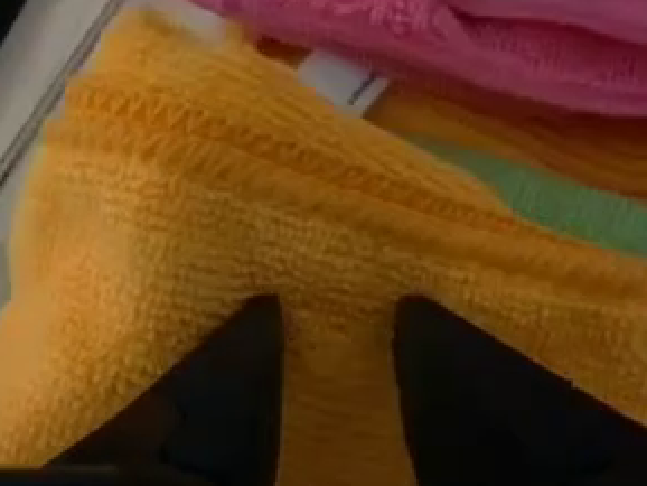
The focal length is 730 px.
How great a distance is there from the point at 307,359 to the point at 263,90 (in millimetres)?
41

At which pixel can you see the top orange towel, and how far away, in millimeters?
(334, 276), 108 millimeters

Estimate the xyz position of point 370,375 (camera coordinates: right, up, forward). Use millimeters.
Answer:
(7, -19, 109)

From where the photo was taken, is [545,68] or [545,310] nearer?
[545,310]

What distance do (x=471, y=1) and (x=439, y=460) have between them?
9.9 cm

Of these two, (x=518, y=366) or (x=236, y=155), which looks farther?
(x=236, y=155)

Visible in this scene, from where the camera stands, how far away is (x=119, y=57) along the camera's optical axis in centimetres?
11.0

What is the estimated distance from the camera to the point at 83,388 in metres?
0.100

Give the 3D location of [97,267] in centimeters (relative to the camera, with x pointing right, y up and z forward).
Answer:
(-3.3, -0.4, 10.5)

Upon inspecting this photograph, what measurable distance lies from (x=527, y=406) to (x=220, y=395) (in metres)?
0.030

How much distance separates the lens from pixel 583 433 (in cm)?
6.7

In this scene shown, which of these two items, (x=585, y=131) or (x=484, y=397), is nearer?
(x=484, y=397)

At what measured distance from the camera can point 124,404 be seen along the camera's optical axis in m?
0.099

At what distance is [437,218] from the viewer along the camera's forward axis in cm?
11.1

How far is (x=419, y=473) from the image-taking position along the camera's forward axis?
96 mm

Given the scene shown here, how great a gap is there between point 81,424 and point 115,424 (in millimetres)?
37

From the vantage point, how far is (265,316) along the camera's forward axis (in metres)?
0.096

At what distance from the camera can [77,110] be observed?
0.107 meters
